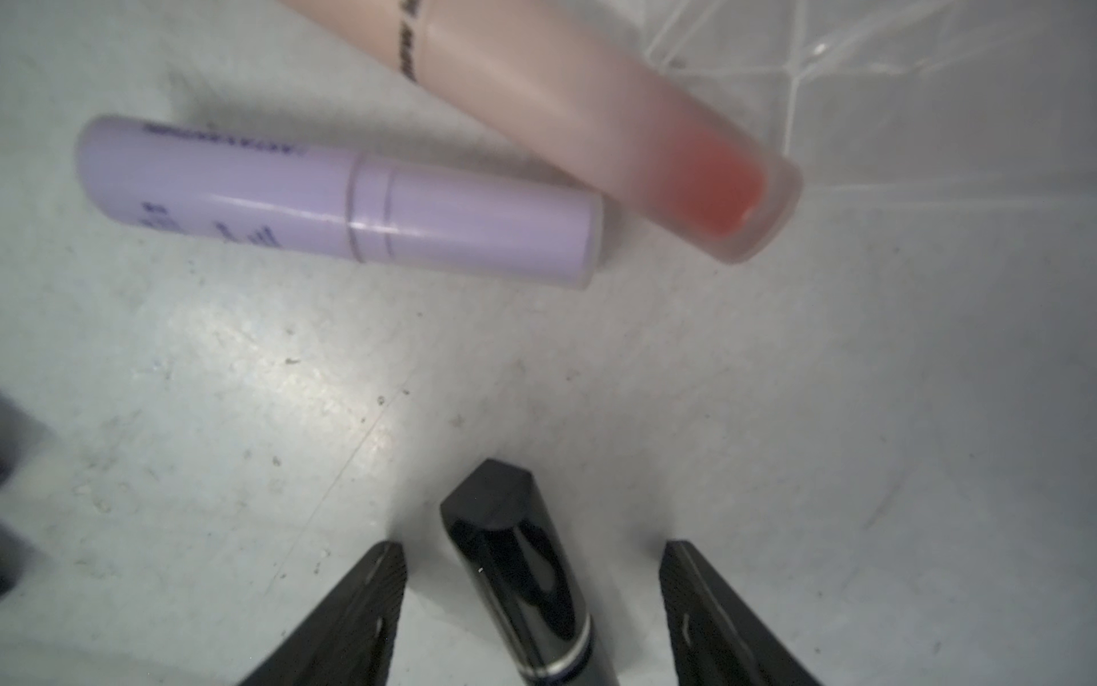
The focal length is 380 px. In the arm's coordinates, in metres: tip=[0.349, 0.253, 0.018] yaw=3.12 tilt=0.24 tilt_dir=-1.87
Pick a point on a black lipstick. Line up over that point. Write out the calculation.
Black lipstick: pixel (522, 571)
Where the gripper would land: (534, 562)
Gap right in the picture ≈ -0.003 m
Gap up in the picture ≈ 0.012 m (measured parallel to the ground, though from here the point appears below the landing spot)
Picture right, in the arm's axes = (cos(yaw), sin(yaw)) = (cos(3.12), sin(3.12)) = (-1.000, 0.022)
Picture up, in the arm's axes = (-sin(yaw), cos(yaw)) = (-0.022, -1.000)
Move = gap right * picture right + gap up * picture up = -0.003 * (-1.000, 0.022) + 0.012 * (-0.022, -1.000) = (0.003, -0.012) m
New position = tip + move = (0.349, 0.253) + (0.003, -0.012) = (0.352, 0.241) m
Length of the move = sqrt(0.003^2 + (-0.012)^2) = 0.012 m
Lined up already (within 0.02 m)? 0.012 < 0.02, so yes
